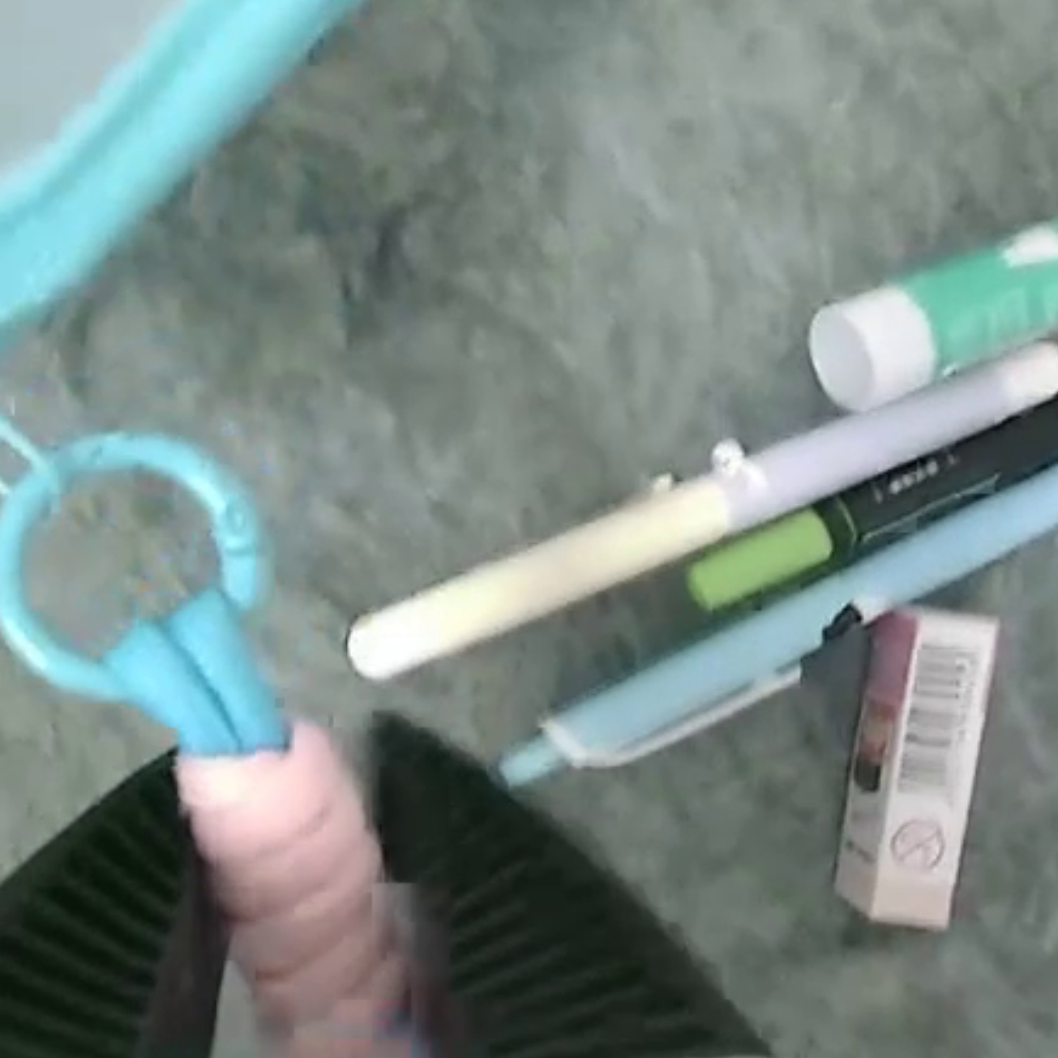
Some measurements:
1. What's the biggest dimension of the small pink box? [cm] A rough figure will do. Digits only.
6
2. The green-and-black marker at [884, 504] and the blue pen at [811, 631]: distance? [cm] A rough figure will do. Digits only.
3
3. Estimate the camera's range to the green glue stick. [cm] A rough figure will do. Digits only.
19
